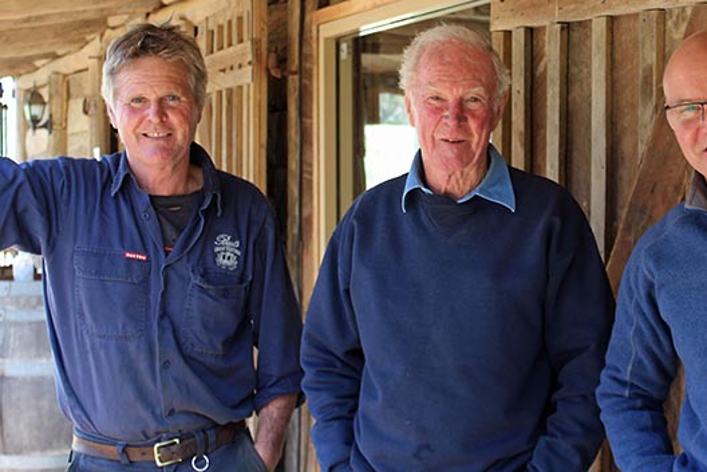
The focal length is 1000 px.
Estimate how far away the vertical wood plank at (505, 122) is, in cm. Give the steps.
Endpoints: (501, 30), (501, 153)
Real size ~ 36.9 cm
Size in pixels = 153 - 30 = 123 px
Distance = focal length * real size / size in pixels = 1000 * 36.9 / 123 = 300.0 cm
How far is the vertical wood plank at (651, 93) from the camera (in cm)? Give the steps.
Endpoints: (645, 11), (641, 157)
Real size ~ 35.7 cm
Size in pixels = sqrt((645 - 641)**2 + (157 - 11)**2) = 146 px
Distance = focal length * real size / size in pixels = 1000 * 35.7 / 146 = 244.5 cm
